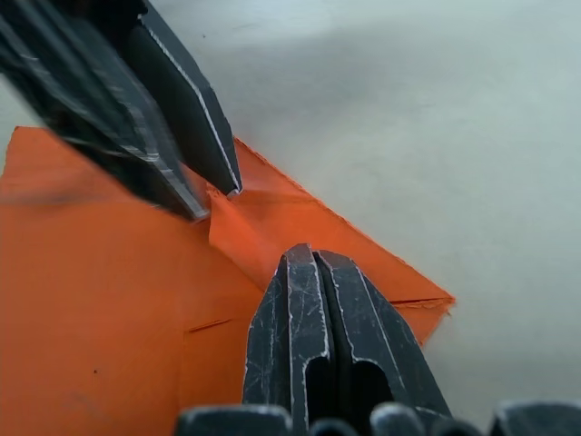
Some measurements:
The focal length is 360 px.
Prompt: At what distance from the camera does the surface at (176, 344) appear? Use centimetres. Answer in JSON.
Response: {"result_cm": 9.7}

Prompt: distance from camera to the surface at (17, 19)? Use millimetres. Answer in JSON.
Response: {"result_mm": 80}

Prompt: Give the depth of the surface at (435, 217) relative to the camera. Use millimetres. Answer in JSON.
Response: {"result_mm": 117}

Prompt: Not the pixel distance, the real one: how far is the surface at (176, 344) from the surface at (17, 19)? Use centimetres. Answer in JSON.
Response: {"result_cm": 8.7}

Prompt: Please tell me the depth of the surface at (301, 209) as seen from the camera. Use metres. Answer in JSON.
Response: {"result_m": 0.117}

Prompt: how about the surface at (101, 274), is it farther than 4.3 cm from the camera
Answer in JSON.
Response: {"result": true}

